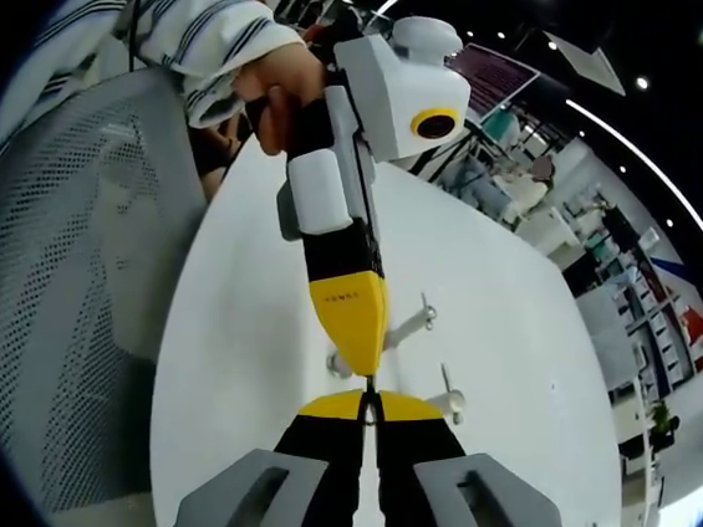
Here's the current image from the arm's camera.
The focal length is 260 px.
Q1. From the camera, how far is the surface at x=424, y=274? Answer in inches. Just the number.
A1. 14.1

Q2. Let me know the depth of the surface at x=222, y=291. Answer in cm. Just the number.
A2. 20.8

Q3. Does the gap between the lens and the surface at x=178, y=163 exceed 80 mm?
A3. yes

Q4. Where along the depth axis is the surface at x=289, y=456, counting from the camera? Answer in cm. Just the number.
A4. 5.9

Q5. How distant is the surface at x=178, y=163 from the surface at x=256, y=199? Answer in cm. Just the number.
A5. 11.2

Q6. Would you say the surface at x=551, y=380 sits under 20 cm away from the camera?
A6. no

